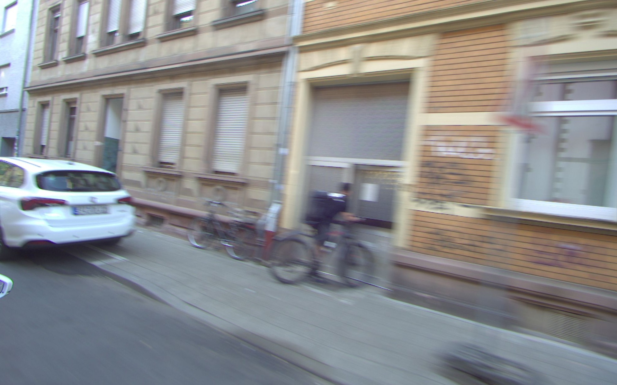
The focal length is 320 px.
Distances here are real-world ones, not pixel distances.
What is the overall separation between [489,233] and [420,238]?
3.00 feet

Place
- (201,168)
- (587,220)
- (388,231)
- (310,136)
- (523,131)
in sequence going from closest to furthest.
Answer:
(523,131)
(587,220)
(388,231)
(310,136)
(201,168)

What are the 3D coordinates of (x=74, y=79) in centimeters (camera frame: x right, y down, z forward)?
(-781, -389, 1053)

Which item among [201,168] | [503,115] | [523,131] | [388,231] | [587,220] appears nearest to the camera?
[503,115]

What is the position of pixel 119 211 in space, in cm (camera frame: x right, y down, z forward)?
(-322, 17, 536)

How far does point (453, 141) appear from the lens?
183 inches

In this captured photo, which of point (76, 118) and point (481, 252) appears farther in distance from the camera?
point (76, 118)

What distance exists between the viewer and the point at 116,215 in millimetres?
5294

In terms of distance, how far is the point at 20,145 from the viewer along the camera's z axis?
13.0m

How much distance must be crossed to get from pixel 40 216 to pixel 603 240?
7.35 metres

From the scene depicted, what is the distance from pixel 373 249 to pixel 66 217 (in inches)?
190

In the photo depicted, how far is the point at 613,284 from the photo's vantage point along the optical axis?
372 cm

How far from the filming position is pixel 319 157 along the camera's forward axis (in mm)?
6096

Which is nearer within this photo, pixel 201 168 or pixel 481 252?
pixel 481 252

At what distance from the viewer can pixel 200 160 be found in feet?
24.4

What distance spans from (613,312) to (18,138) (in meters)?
18.4

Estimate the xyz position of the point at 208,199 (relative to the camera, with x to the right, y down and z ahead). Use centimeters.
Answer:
(-231, -3, 721)

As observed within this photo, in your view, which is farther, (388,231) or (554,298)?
(388,231)

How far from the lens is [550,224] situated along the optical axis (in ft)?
13.2

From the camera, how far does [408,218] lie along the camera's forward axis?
4.98m

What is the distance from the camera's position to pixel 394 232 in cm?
531

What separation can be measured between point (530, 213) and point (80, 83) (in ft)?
41.8

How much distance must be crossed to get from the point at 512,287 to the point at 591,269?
870 millimetres
